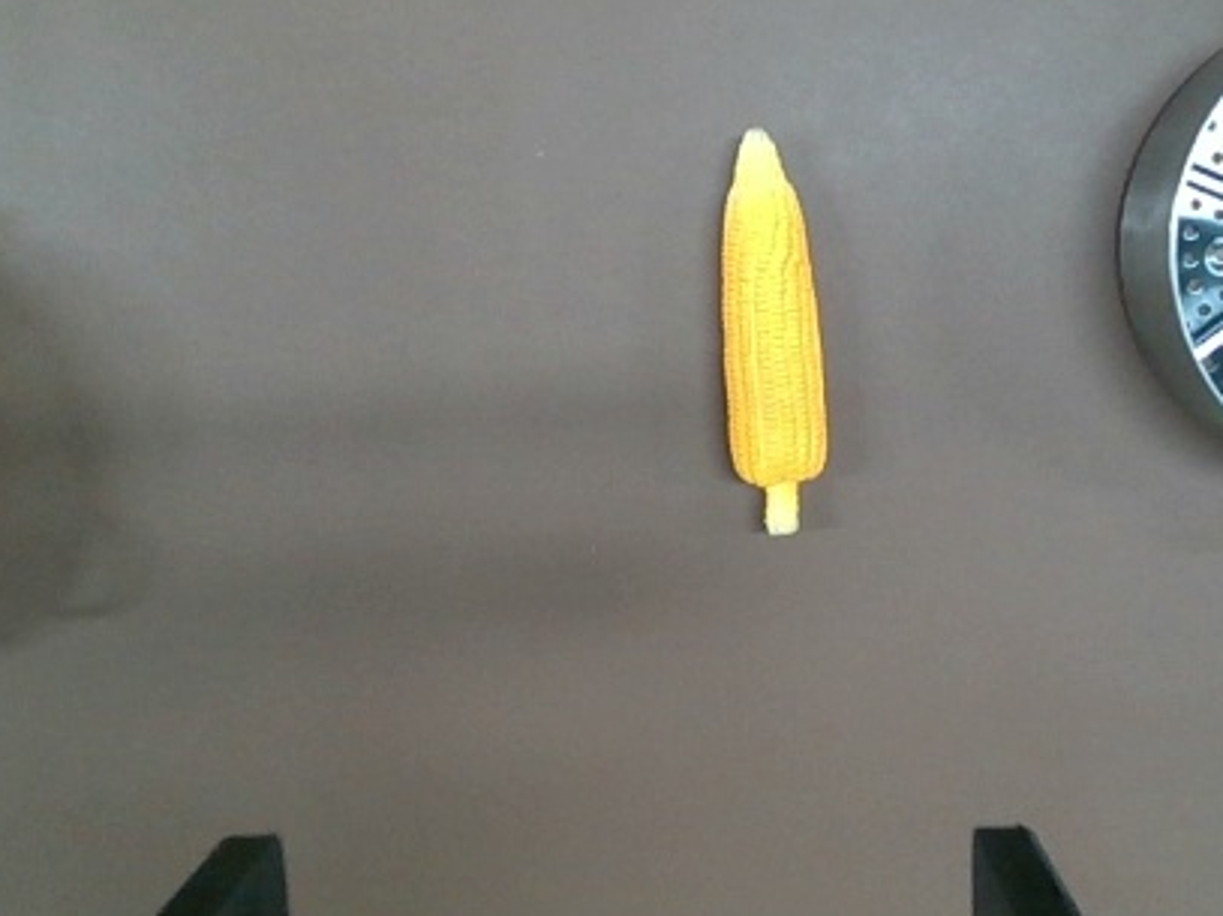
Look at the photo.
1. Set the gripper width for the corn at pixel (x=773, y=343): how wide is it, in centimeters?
4.7 centimeters
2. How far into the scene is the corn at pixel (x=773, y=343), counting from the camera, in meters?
0.580 meters
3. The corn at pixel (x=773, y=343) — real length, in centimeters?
20.8 centimeters
